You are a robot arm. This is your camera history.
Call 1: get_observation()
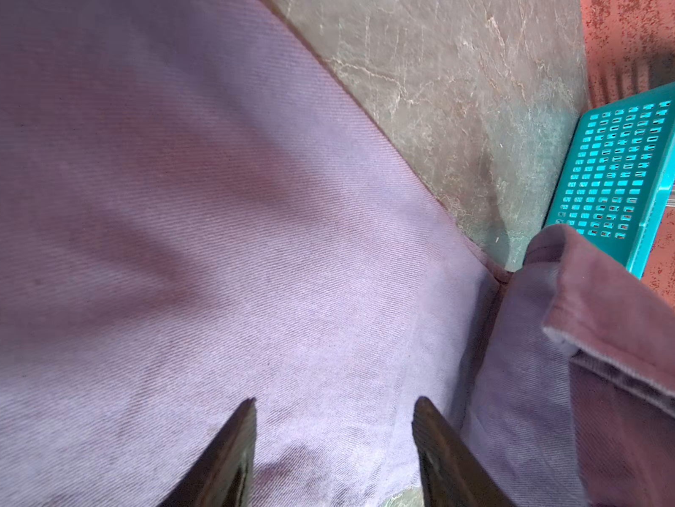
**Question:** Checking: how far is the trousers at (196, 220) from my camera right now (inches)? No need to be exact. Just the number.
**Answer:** 4

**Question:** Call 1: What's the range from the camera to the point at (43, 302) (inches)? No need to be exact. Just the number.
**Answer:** 3

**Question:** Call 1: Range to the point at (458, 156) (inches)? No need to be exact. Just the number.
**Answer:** 9

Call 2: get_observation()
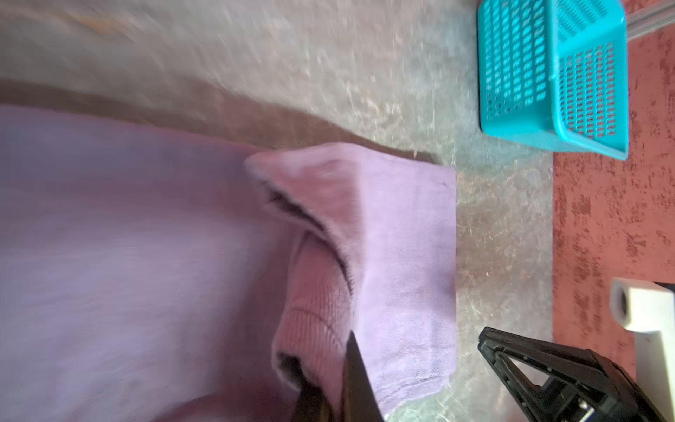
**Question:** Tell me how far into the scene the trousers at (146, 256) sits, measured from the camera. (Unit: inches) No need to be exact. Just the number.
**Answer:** 6

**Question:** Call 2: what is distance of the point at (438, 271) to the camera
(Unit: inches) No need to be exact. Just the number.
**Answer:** 12

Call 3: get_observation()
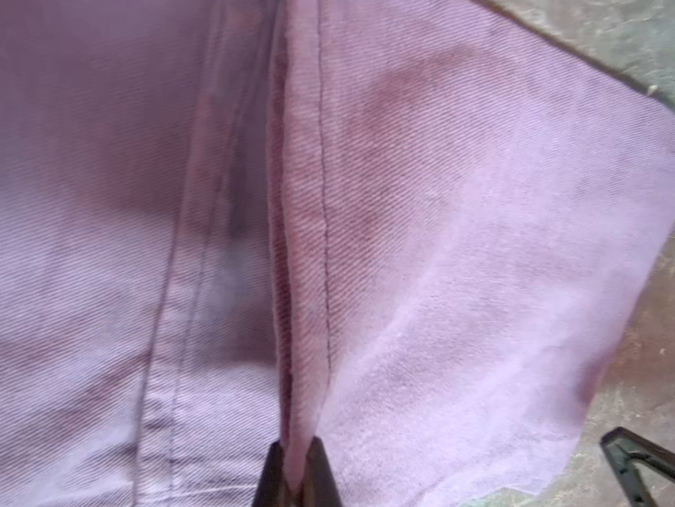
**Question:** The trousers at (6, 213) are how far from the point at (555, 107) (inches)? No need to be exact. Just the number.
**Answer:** 10

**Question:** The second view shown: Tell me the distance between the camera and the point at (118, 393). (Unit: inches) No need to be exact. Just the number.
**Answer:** 6

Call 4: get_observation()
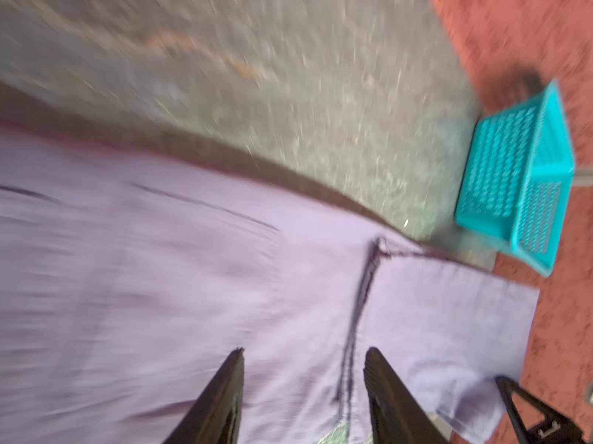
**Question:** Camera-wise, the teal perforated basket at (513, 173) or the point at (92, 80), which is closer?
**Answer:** point at (92, 80)

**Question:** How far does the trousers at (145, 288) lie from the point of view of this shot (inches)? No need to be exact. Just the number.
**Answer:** 7

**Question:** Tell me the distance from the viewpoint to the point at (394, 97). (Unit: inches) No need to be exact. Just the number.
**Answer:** 13

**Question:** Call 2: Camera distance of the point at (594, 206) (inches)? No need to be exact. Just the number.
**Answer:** 21

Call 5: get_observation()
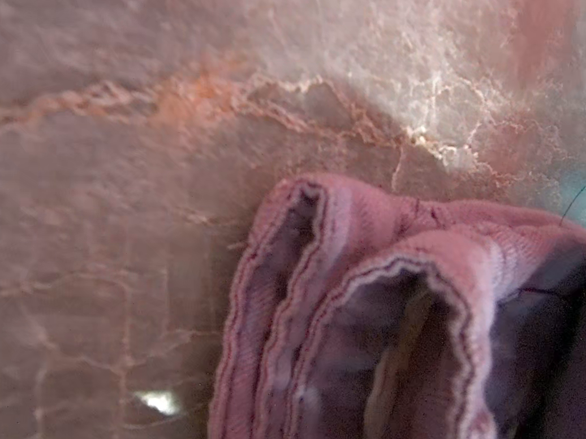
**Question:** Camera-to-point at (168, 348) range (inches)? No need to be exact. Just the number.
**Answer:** 3

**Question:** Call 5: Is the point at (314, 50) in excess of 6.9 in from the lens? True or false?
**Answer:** False.

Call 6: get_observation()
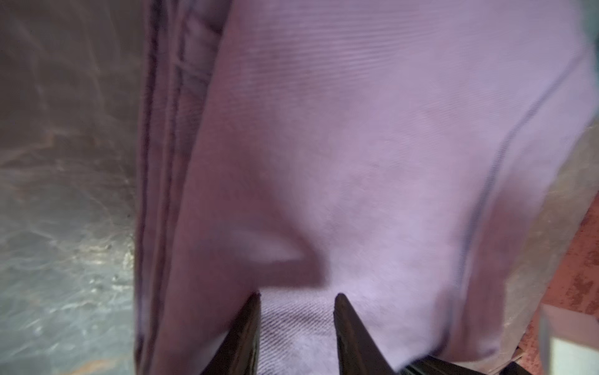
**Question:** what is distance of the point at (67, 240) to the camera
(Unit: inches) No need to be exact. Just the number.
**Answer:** 3

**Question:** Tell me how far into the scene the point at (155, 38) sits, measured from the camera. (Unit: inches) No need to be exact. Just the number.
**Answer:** 3

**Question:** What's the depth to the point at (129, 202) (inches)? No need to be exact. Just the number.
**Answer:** 3

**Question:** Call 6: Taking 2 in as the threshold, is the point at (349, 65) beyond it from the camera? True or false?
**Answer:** True.

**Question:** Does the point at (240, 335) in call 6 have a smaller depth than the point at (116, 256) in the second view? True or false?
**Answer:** True.

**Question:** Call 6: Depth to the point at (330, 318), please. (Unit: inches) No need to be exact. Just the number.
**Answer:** 5

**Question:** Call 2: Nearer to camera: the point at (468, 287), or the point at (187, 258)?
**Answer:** point at (187, 258)

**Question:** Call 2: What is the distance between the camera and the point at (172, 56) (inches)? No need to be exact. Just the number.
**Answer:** 7

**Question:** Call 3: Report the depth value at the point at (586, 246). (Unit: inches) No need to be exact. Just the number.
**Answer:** 9

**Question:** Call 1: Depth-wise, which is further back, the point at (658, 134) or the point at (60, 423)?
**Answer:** point at (658, 134)

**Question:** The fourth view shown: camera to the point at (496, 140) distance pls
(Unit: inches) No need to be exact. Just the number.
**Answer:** 17

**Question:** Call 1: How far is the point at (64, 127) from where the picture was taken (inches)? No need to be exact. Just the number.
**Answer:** 3

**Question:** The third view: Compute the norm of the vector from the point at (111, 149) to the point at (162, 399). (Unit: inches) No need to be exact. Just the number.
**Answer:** 4

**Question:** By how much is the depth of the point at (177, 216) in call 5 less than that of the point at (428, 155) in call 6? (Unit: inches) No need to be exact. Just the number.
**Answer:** 1

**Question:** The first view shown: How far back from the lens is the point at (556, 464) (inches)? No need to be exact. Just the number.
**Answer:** 7

